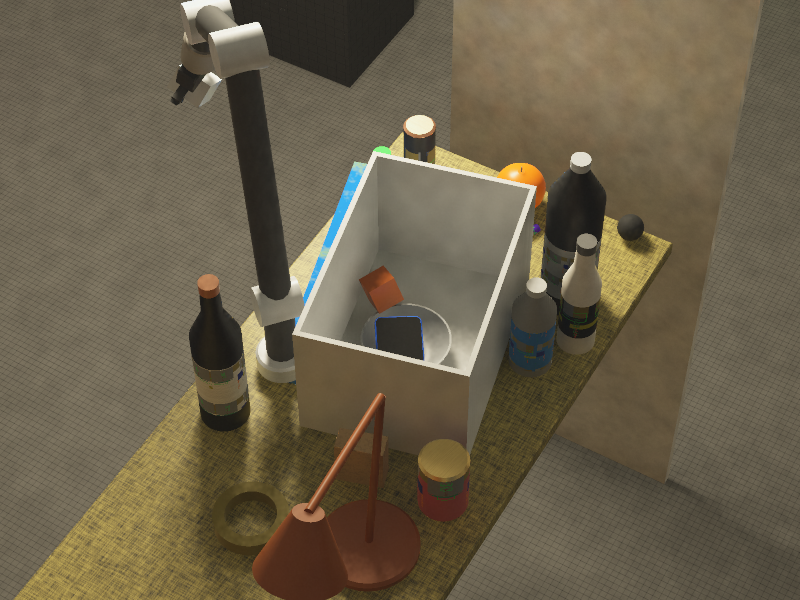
1. How far is the bottle @ x=580, y=300 from the point at x=392, y=544?
[A] 0.22 m [B] 0.47 m [C] 1.01 m
B
2. Depth estimate for the block @ x=381, y=289, please.
[A] 2.71 m [B] 0.81 m [C] 1.48 m
A
3. Depth estimate for the can @ x=443, y=480, please.
[A] 1.43 m [B] 2.45 m [C] 4.18 m
B
4. Let me know the depth of the point at x=527, y=302.
[A] 1.20 m [B] 2.60 m
B
